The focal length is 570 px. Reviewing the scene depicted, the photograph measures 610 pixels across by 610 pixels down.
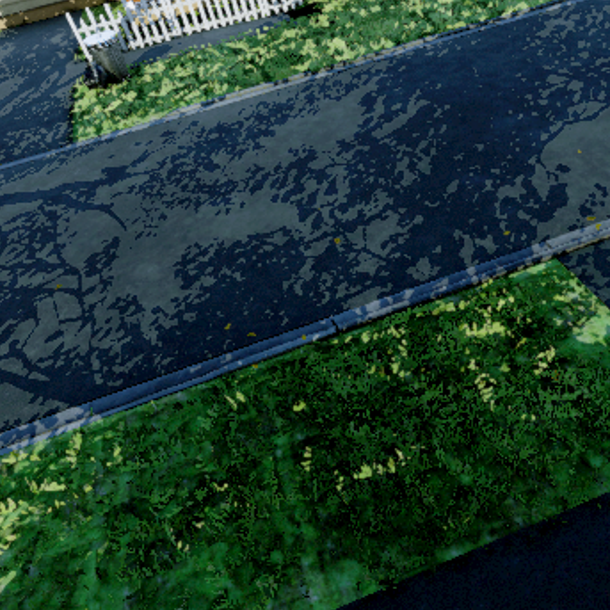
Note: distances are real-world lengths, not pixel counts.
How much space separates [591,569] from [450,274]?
3.58 meters

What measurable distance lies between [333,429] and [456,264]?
2689mm

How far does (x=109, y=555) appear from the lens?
16.8 ft

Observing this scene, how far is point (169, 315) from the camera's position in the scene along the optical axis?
7.33 m

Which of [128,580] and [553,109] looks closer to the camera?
[128,580]

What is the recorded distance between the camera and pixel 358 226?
7.73 metres

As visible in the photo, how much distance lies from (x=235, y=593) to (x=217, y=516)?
661 millimetres

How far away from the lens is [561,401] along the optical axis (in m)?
5.04

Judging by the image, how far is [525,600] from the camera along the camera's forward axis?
13.1 feet

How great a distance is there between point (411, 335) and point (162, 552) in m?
3.06

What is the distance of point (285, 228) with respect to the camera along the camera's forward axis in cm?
807

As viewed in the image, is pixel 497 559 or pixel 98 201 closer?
pixel 497 559

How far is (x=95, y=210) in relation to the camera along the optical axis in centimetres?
955

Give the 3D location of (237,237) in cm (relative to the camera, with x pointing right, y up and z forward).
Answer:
(-90, 96, 817)

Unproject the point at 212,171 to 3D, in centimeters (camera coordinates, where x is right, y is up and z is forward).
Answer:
(-146, 222, 963)

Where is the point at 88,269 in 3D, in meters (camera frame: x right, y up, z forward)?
(-2.97, 0.51, 8.43)

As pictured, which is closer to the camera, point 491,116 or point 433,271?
point 433,271

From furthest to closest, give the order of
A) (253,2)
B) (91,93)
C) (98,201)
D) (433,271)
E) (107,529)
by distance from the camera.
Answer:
(253,2) → (91,93) → (98,201) → (433,271) → (107,529)

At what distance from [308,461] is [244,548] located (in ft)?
2.93

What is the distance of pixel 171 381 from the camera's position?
21.6 ft

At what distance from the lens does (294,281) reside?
7234mm

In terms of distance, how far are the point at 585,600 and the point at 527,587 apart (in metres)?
0.41

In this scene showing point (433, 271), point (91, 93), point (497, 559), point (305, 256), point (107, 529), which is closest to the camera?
point (497, 559)
